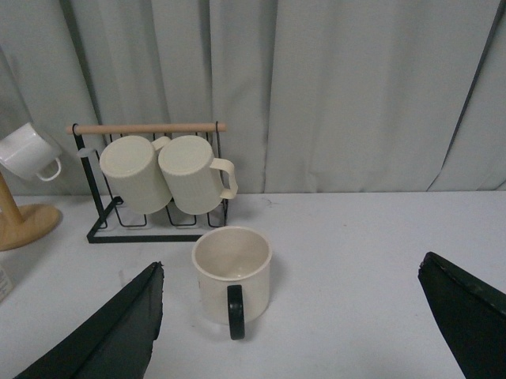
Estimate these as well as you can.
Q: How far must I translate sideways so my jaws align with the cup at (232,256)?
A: Left by 0.037 m.
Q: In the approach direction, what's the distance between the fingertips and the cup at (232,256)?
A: Around 0.253 m.
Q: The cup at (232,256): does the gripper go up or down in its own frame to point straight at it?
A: Down.
